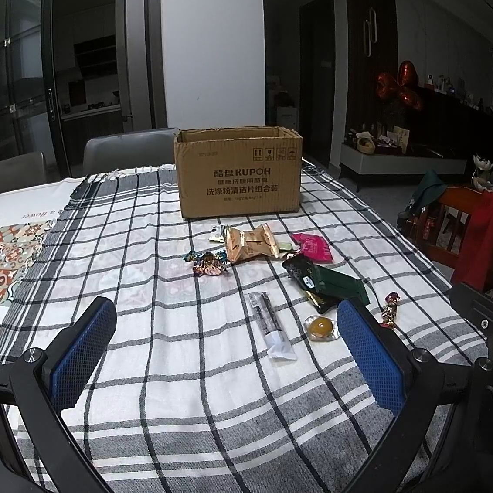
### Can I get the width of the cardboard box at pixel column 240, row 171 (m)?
0.227 metres

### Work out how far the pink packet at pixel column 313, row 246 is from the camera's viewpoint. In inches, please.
15.5 inches

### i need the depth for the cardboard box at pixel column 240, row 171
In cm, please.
47.8 centimetres

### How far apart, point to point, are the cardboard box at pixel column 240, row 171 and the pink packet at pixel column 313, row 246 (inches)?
7.4 inches

